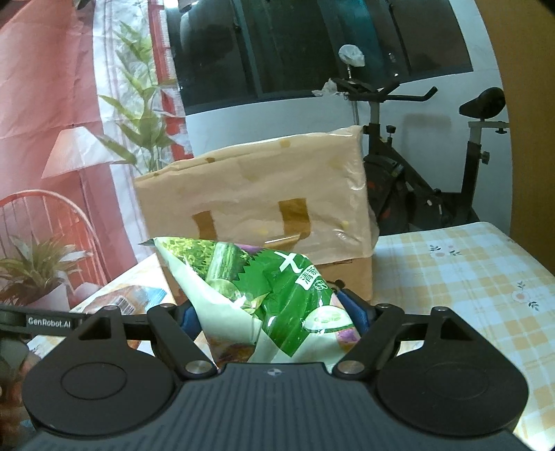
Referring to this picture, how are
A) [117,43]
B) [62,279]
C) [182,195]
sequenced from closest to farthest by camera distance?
[182,195] < [62,279] < [117,43]

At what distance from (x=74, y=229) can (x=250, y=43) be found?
1.482 meters

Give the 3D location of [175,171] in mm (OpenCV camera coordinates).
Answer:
(-116, -67, 285)

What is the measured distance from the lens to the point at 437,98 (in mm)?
1033

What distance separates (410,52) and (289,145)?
1.591 m

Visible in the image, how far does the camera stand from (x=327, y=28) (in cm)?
151.6

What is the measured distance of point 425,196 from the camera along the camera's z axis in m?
1.020

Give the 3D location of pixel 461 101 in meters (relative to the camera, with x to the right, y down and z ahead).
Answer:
(0.931, -0.627, 0.913)

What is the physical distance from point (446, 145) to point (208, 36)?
60.64 inches

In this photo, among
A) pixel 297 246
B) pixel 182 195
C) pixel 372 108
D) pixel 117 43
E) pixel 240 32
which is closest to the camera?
pixel 297 246

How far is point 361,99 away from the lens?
1076 mm

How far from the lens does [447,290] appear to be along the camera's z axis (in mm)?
283

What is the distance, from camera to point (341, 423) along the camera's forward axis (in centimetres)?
3.8

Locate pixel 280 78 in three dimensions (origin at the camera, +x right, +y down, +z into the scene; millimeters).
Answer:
(43, -979, 1492)

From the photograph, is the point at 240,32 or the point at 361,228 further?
the point at 240,32

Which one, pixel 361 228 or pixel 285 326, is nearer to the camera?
pixel 285 326

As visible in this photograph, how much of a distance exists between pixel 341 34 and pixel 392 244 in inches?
74.14

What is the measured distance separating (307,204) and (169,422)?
0.226m

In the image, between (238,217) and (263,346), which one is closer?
(263,346)

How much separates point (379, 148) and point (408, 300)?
114.6 cm

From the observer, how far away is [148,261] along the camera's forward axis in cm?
66.6

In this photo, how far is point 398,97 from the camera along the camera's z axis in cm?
119.3

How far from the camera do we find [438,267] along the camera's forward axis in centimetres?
33.9
